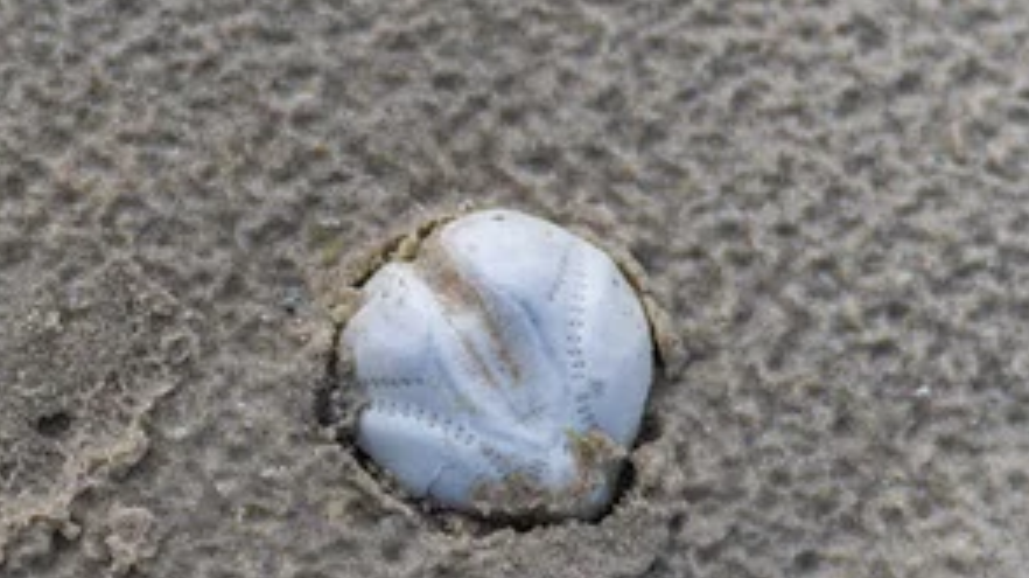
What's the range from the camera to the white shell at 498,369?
About 40.1 cm.
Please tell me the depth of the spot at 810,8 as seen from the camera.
About 42.9 cm.
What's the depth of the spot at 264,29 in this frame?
About 41.9 cm.
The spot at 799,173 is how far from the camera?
About 42.0 cm.
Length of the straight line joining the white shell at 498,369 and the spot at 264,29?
About 5.6 cm.
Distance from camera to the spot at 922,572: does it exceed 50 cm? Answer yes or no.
No.
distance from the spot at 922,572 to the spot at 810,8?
About 7.8 cm.
